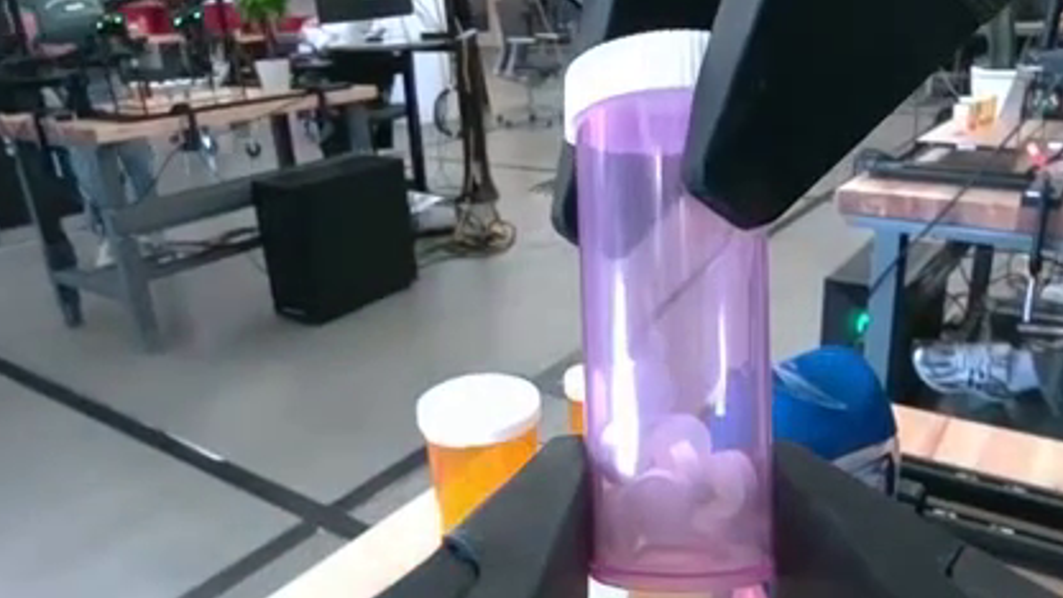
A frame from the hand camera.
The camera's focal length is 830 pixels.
object width the white cap at x=481, y=407 - 2 in
line length the pink bottle at x=673, y=267 to the white cap at x=481, y=407 - 9 in
closest to lens, the pink bottle at x=673, y=267 or the white cap at x=481, y=407 - the pink bottle
